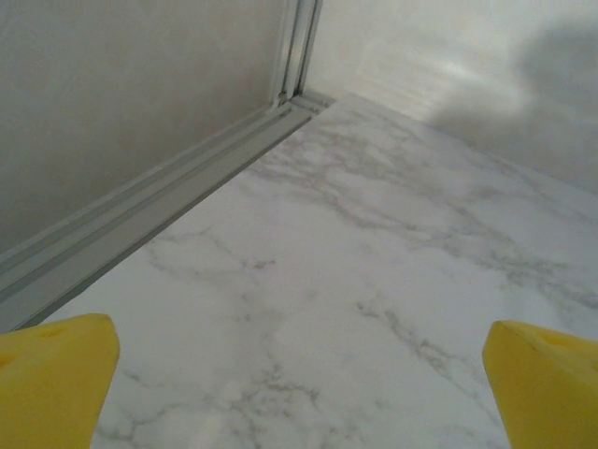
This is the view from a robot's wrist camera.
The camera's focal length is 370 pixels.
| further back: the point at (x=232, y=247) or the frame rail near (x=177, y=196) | frame rail near (x=177, y=196) |
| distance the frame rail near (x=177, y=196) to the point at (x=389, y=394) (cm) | 22 |
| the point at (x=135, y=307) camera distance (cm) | 21 |
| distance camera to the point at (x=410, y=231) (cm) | 31 |
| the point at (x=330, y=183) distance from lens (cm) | 34 |
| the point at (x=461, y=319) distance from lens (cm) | 25 |
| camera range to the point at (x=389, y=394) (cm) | 20 |
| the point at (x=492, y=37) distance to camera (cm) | 40 |
